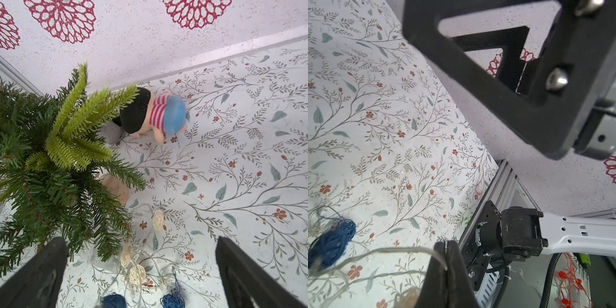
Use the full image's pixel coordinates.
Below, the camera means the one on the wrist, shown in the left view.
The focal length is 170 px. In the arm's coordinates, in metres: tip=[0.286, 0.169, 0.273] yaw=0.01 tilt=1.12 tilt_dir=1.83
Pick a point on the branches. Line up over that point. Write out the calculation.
Branches: pixel (24, 147)
Spot straight below the gripper: (214, 268)
Gap right in the image ≈ -0.139 m
Gap up in the image ≈ 0.096 m
Image right, in the arm's axes = (cos(yaw), sin(yaw)) = (cos(0.01), sin(0.01)) = (1.000, 0.010)
Image up, in the arm's axes = (-sin(yaw), cos(yaw)) = (-0.010, 1.000)
Move = gap right * image right + gap up * image up = -0.139 * (1.000, 0.010) + 0.096 * (-0.010, 1.000) = (-0.140, 0.095) m
Goal = tip + move = (0.286, 0.169) + (-0.140, 0.095) = (0.146, 0.264) m
Distance to move = sqrt((-0.140)^2 + 0.095^2) = 0.169 m
Lined up before the move (within 0.02 m)? 0.169 >= 0.02, so no
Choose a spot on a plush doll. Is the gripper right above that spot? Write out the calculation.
Plush doll: pixel (153, 113)
Spot straight below the gripper: (214, 268)
Gap right in the image ≈ -0.065 m
Gap up in the image ≈ 0.293 m
Image right, in the arm's axes = (cos(yaw), sin(yaw)) = (cos(0.01), sin(0.01)) = (1.000, 0.010)
Image up, in the arm's axes = (-sin(yaw), cos(yaw)) = (-0.010, 1.000)
Move = gap right * image right + gap up * image up = -0.065 * (1.000, 0.010) + 0.293 * (-0.010, 1.000) = (-0.068, 0.292) m
Goal = tip + move = (0.286, 0.169) + (-0.068, 0.292) = (0.218, 0.461) m
Distance to move = sqrt((-0.068)^2 + 0.292^2) = 0.300 m
Lined up (within 0.02 m)? 0.300 >= 0.02, so no
